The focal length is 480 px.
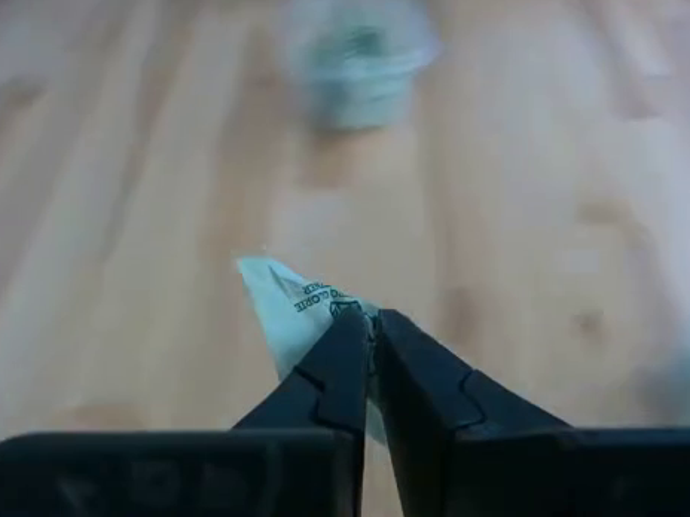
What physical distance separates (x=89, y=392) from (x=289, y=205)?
0.462 feet

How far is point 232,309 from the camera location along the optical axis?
0.24 m

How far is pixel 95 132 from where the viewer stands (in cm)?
31.1

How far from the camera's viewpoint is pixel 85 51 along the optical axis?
14.11 inches

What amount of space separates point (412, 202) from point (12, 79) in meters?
0.30

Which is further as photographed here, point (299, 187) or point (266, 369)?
point (299, 187)

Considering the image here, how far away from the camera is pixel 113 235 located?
0.27 m

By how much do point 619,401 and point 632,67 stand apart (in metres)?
0.27

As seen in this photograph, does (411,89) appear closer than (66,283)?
No

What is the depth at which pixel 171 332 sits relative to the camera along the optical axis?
237 mm

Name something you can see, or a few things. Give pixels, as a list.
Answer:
- pale green Stevia sachet (295, 303)

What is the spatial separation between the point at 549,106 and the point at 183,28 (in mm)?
284

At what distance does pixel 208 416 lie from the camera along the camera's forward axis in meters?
0.22

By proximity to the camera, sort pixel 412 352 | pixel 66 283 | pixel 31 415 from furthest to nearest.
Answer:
pixel 66 283 → pixel 31 415 → pixel 412 352

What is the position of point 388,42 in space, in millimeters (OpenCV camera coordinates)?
(28, -136, 304)

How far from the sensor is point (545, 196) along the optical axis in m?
0.29

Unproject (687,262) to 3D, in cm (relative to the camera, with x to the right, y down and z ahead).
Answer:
(19.1, 0.2, 27.3)

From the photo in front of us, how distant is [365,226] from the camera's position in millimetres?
277
